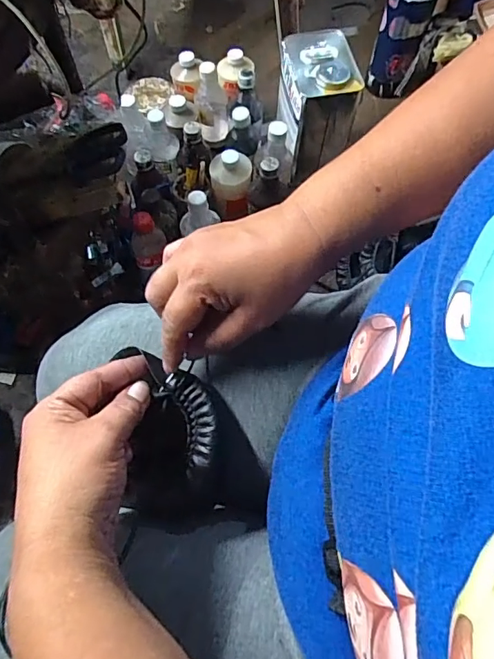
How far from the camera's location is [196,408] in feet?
1.078

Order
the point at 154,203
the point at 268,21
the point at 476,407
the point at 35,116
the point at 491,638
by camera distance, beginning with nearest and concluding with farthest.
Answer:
the point at 491,638
the point at 476,407
the point at 35,116
the point at 154,203
the point at 268,21

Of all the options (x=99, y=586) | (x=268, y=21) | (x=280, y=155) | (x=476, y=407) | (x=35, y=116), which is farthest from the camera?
(x=268, y=21)

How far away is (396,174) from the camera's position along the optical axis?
0.277 m

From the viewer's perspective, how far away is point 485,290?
0.513 ft

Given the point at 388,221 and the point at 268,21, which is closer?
the point at 388,221

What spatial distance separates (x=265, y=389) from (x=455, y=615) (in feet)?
0.681

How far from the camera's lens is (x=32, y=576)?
21.7 centimetres

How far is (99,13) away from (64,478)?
1.503 feet

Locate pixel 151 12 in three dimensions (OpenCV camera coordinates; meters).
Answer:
(-0.247, -0.822, 1.135)

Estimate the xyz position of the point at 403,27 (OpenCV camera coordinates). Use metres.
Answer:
(0.304, -0.591, 0.884)

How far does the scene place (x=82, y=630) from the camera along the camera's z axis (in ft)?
0.670

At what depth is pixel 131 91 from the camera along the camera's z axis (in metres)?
0.938

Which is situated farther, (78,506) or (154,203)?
(154,203)

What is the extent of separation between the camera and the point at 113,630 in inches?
8.23

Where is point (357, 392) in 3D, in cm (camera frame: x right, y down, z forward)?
(5.1, 2.8, 22.9)

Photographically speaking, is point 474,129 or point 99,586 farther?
point 474,129

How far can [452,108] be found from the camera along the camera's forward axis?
0.269m

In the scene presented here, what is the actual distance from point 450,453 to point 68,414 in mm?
205

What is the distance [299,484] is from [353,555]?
0.081m

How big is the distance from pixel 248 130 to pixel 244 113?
0.047 metres

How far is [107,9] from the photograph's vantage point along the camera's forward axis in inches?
18.00

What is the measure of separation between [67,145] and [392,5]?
0.705 meters
